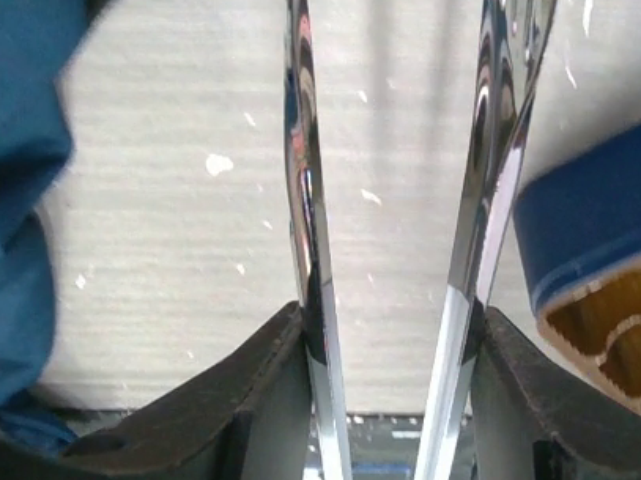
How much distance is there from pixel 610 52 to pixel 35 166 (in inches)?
8.75

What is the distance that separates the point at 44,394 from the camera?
417mm

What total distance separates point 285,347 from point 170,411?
0.096 feet

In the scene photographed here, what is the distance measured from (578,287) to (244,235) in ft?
0.489

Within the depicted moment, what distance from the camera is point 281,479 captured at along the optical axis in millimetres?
102

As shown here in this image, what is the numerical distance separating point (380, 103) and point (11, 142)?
0.138 m

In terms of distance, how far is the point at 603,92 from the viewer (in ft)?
0.808

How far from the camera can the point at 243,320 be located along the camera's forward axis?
1.173 feet

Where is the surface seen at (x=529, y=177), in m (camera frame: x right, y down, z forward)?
(0.089, -0.027, 0.278)

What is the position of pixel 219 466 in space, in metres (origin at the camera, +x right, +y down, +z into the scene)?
(-0.010, 0.023, 0.071)

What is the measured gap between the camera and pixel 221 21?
0.239 metres

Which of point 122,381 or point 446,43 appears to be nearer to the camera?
point 446,43

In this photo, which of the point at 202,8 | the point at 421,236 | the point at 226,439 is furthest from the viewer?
the point at 421,236

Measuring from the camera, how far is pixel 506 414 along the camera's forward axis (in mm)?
89

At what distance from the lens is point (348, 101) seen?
0.258 meters

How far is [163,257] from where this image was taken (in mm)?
327

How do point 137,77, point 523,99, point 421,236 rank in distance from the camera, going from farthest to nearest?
point 421,236, point 137,77, point 523,99

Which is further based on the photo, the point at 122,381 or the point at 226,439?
the point at 122,381

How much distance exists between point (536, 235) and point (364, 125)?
81mm

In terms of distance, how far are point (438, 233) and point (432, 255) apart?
0.048 feet

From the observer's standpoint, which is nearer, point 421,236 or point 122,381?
point 421,236

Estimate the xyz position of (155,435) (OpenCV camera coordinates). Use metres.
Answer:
(-0.018, 0.022, 0.078)

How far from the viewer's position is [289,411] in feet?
0.360
